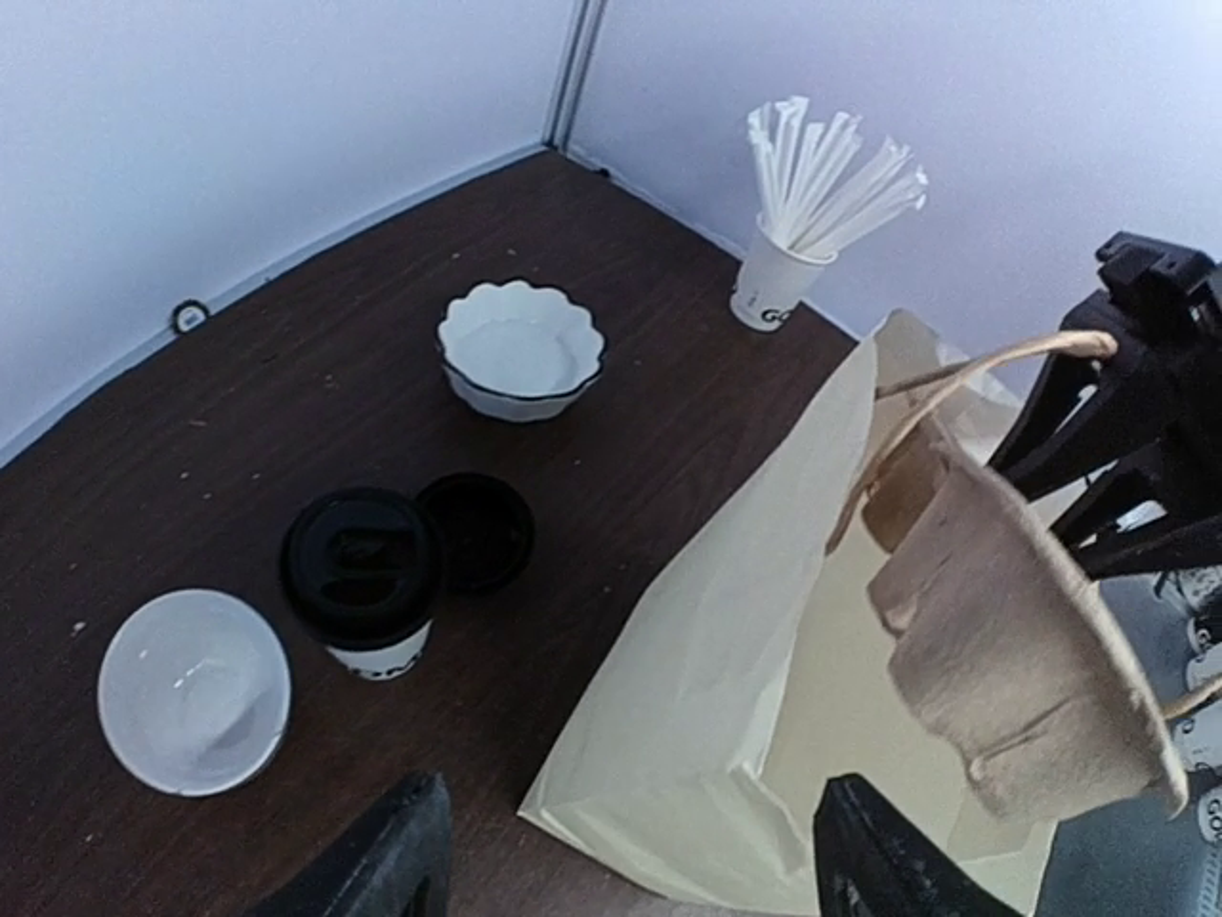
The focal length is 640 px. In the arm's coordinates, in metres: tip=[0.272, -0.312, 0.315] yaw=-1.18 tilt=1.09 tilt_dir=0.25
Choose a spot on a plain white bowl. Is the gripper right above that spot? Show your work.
Plain white bowl: at (193, 679)
Spot straight below the gripper: (503, 865)
Gap right in the picture ≈ -0.203 m
Gap up in the picture ≈ 0.077 m
Picture right, in the arm's axes = (cos(yaw), sin(yaw)) = (cos(-1.18), sin(-1.18)) = (0.381, -0.925)
Picture up, in the arm's axes = (-sin(yaw), cos(yaw)) = (0.925, 0.381)
Move = gap right · picture right + gap up · picture up = -0.203 · (0.381, -0.925) + 0.077 · (0.925, 0.381) = (-0.006, 0.217) m
Goal = tip + move = (0.272, -0.312) + (-0.006, 0.217) = (0.266, -0.095) m
Distance to move = √((-0.006)² + 0.217²) = 0.217 m
Lined up (within 0.02 m)? 0.217 ≥ 0.02, so no
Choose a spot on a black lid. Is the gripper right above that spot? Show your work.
Black lid: at (363, 574)
Spot straight below the gripper: (503, 865)
Gap right in the picture ≈ -0.086 m
Gap up in the picture ≈ 0.121 m
Picture right, in the arm's axes = (cos(yaw), sin(yaw)) = (cos(-1.18), sin(-1.18)) = (0.381, -0.925)
Picture up, in the arm's axes = (-sin(yaw), cos(yaw)) = (0.925, 0.381)
Move = gap right · picture right + gap up · picture up = -0.086 · (0.381, -0.925) + 0.121 · (0.925, 0.381) = (0.079, 0.126) m
Goal = tip + move = (0.272, -0.312) + (0.079, 0.126) = (0.351, -0.186) m
Distance to move = √(0.079² + 0.126²) = 0.149 m
Lined up (within 0.02 m)? 0.149 ≥ 0.02, so no
